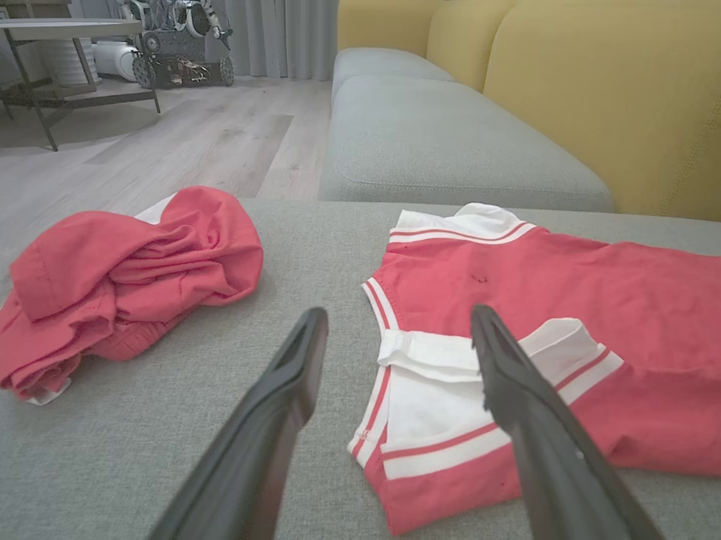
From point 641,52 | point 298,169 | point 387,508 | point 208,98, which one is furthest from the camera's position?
point 208,98

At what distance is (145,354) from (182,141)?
1.851m

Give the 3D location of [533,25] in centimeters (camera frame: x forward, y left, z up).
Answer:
(109.9, -53.6, 76.2)

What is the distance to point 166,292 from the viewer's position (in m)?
0.261

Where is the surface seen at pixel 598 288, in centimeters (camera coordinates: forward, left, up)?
(30.4, -21.1, -1.6)

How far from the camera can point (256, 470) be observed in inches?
2.44

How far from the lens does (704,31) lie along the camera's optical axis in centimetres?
54.1

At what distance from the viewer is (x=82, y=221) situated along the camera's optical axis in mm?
274

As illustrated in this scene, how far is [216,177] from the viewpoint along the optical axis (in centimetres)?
149.6

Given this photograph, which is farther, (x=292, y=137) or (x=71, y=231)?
(x=292, y=137)

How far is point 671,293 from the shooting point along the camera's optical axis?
29.5cm

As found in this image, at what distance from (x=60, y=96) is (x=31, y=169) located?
1481 mm

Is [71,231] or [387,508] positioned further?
[71,231]

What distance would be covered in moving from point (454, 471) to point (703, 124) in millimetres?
719

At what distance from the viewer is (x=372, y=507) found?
0.589ft

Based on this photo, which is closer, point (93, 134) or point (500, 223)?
point (500, 223)

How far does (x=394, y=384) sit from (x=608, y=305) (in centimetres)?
20.1

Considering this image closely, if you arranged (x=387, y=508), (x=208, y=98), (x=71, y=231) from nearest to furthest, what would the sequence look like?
(x=387, y=508) → (x=71, y=231) → (x=208, y=98)

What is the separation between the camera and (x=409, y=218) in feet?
1.184

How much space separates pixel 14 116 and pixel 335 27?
244.7 cm

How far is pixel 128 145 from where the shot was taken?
1757 mm

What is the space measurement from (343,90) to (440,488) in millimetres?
1347

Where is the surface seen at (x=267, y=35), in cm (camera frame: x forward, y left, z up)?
(334.4, 80.4, 206.1)
